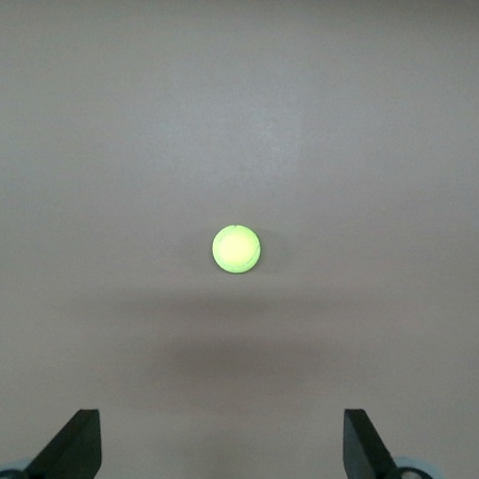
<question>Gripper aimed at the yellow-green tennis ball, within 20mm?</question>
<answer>No.</answer>
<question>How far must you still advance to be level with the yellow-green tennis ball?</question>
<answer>394mm.</answer>
